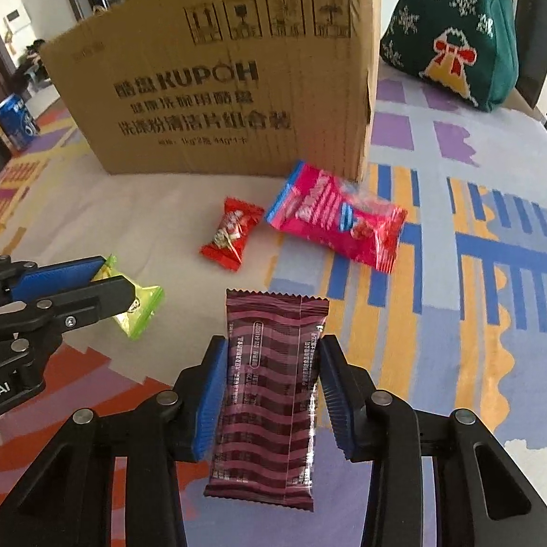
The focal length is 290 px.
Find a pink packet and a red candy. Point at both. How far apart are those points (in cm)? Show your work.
Pink packet: pixel (317, 206), depth: about 15.4 cm
Red candy: pixel (241, 217), depth: about 17.1 cm
Gap in the image plane: about 4.3 cm
Depth gap = 17.1 - 15.4 = 1.7 cm
Straight-line distance = sqrt(gap in the image plane^2 + depth gap^2) = sqrt(4.3^2 + 1.7^2) = 4.6 cm
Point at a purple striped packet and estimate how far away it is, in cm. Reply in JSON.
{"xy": [262, 460], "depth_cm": 8.6}
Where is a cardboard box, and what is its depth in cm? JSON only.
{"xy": [244, 68], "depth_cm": 12.9}
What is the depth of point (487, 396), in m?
0.113
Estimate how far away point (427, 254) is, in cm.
16.1
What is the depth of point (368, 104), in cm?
13.4
